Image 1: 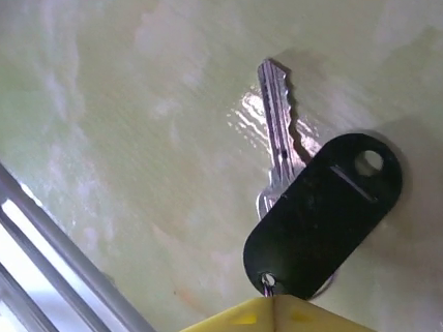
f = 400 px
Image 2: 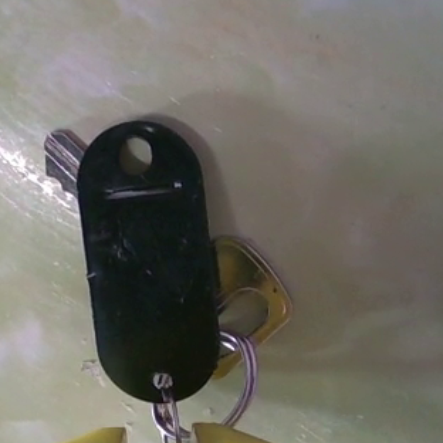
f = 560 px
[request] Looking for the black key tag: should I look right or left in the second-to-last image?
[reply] Right
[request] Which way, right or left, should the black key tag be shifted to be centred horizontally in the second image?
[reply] Right
